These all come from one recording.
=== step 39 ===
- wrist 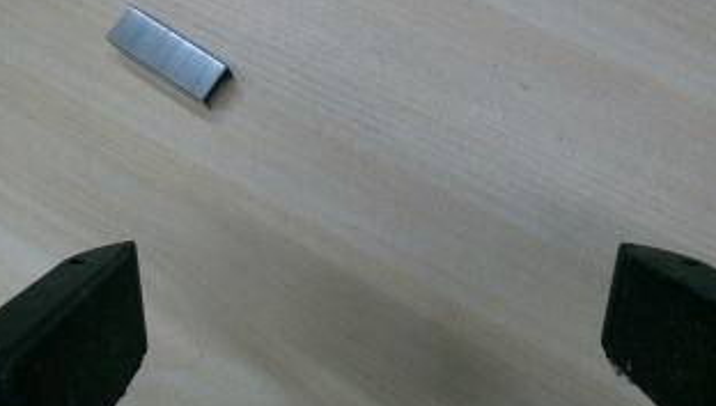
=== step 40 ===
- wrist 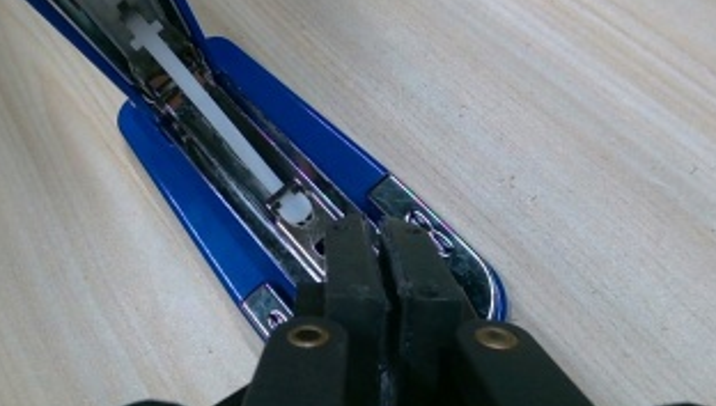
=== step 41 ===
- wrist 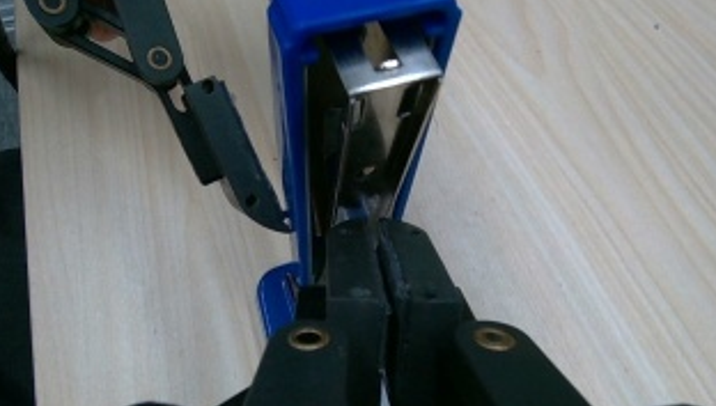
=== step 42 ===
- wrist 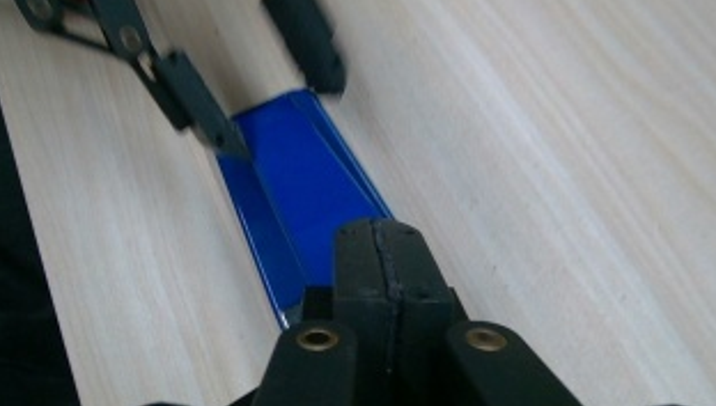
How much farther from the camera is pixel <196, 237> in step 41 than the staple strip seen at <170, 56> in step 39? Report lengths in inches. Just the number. 2.1
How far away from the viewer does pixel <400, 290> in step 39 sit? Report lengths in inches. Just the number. 5.3
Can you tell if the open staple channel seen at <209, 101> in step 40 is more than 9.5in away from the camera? No
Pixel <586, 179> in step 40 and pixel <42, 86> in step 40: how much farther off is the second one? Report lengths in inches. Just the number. 1.6
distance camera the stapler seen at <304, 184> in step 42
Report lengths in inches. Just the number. 7.5
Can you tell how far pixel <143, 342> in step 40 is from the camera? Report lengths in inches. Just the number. 5.6
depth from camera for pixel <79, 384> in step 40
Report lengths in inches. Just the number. 5.5
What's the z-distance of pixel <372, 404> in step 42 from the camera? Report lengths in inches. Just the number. 3.1
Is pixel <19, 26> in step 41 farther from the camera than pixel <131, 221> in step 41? Yes
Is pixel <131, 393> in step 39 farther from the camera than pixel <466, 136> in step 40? No
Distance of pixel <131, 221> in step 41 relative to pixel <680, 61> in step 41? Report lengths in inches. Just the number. 10.4
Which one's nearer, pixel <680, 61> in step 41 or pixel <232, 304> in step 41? pixel <232, 304> in step 41
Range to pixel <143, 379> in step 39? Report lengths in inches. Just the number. 5.2
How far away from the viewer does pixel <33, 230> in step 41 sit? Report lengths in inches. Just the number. 7.5
